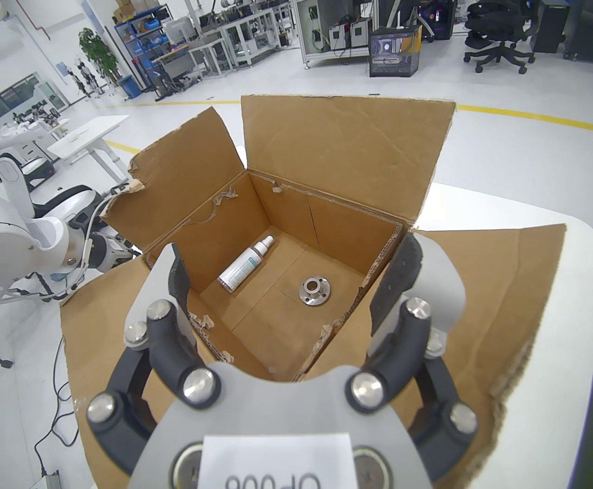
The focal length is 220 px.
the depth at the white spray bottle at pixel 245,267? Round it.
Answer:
The white spray bottle at pixel 245,267 lies at roughly 0.4 m from the camera.
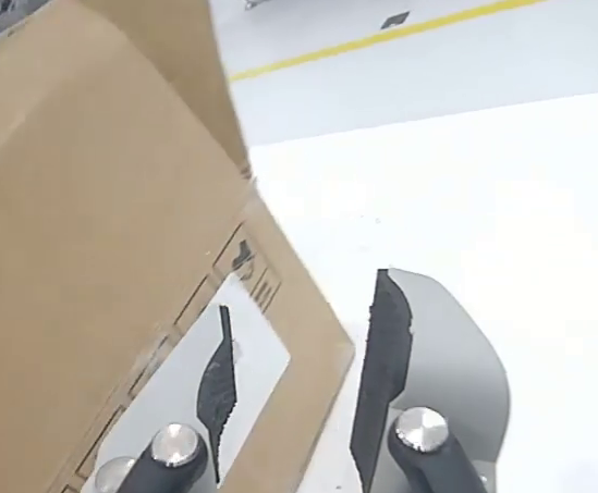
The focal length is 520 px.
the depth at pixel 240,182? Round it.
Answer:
Pixel 240,182 lies at roughly 0.3 m from the camera.
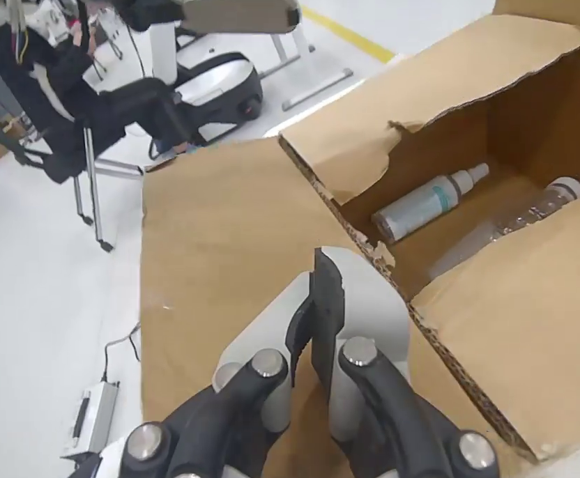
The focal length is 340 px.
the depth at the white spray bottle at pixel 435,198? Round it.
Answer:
The white spray bottle at pixel 435,198 lies at roughly 0.4 m from the camera.
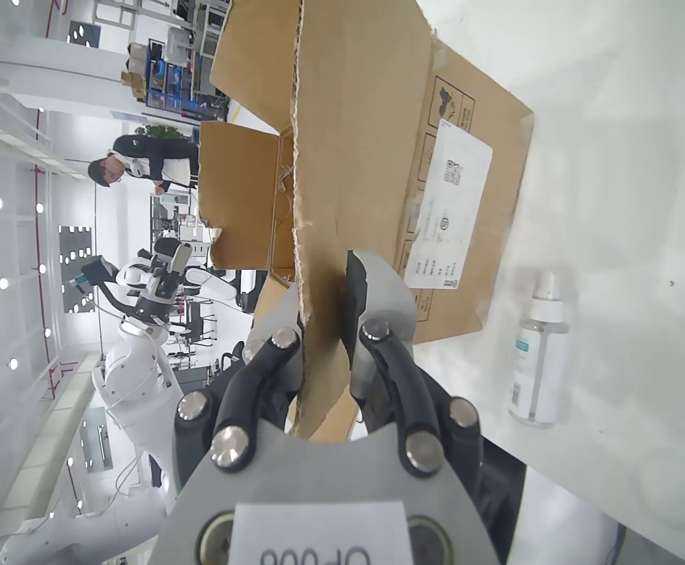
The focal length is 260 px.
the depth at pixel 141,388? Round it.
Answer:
Pixel 141,388 lies at roughly 0.4 m from the camera.
